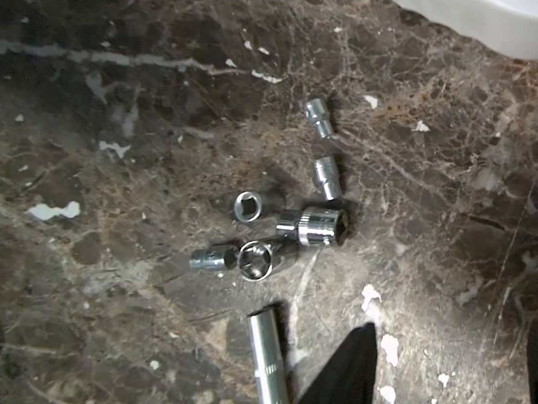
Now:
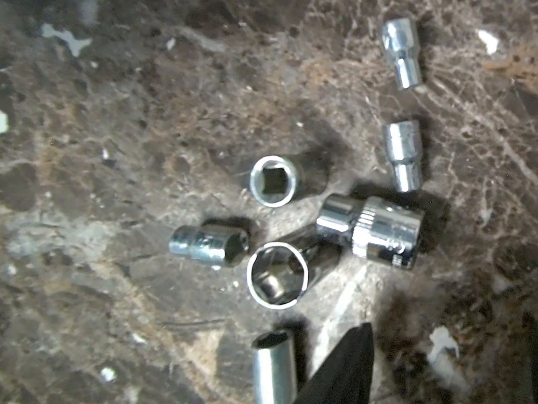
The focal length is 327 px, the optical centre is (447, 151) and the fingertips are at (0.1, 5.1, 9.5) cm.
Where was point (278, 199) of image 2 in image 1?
[251, 216]
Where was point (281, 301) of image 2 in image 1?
[259, 277]
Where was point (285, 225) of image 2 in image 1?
[261, 238]
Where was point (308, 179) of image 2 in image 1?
[271, 204]
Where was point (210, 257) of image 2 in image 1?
[215, 265]
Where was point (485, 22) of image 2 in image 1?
[368, 90]
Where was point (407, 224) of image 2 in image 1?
[329, 217]
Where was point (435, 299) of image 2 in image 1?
[362, 267]
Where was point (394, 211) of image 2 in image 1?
[323, 211]
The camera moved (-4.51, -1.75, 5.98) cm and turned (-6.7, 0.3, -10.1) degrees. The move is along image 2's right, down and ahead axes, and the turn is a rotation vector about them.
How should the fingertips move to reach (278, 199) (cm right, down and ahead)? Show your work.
Match in image 1: (251, 216)
Lens distortion: small
Without the rotation = (251, 216) rotated by (6.7, -0.3, 10.1) degrees = (246, 142)
Disparity in y = 142 − 199 = -57 px
Pixels from centre = 142 − 151 = -9 px
Depth = (focal length × move down − pixels from centre × move ahead) ÷ disparity = (327 × (-1.75) − (-9) × 5.98) ÷ (-57) = (-572.25 − (-53.82)) ÷ (-57) = -518.43 ÷ (-57) = 9.1 cm
Right of the camera = (x − centre x) × depth ÷ focal length = (278 − 447) × 9.1 ÷ 327 = -4.7 cm
Down from the camera = (y − centre y) × depth ÷ focal length = (199 − 151) × 9.1 ÷ 327 = 1.3 cm
From the fingertips = (right, down, depth) − fingertips = (-4.7, 1.3, 9.1) − (0.1, 5.1, 9.5) = (-4.8, -3.8, -0.4) cm
If I closed now, would that point be between the fingertips? no
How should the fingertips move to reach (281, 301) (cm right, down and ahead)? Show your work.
Match in image 1: (259, 277)
Lens distortion: small
Without the rotation = (259, 277) rotated by (6.7, -0.3, 10.1) degrees = (247, 202)
Disparity in y = 202 − 301 = -99 px
Pixels from centre = 202 − 151 = 51 px
Depth = (focal length × move down − pixels from centre × move ahead) ÷ disparity = (327 × (-1.75) − 51 × 5.98) ÷ (-99) = (-572.25 − 304.98) ÷ (-99) = -877.23 ÷ (-99) = 8.9 cm
Right of the camera ≈ -4.5 cm
Down from the camera ≈ 3.8 cm
From the fingertips = (right, down, depth) − fingertips = (-4.5, 3.8, 8.9) − (0.1, 5.1, 9.5) = (-4.6, -1.3, -0.6) cm
If I closed now, would that point be between the fingertips? maybe
